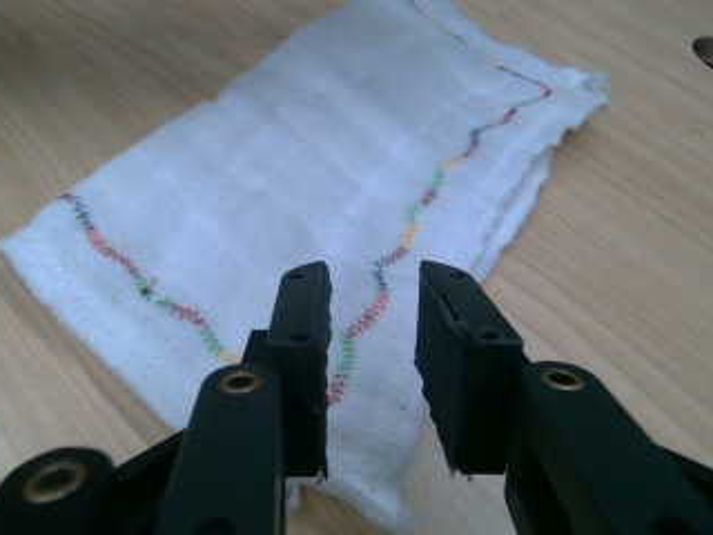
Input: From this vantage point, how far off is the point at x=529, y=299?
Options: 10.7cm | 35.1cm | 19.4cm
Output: 19.4cm
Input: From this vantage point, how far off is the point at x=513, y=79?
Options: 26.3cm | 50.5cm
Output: 26.3cm
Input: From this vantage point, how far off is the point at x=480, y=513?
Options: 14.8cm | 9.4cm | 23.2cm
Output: 14.8cm
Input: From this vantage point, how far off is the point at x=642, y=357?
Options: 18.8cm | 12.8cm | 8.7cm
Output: 18.8cm
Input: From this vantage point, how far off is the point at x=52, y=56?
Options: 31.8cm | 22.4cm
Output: 22.4cm
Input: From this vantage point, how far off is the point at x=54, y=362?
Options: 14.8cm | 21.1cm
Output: 14.8cm
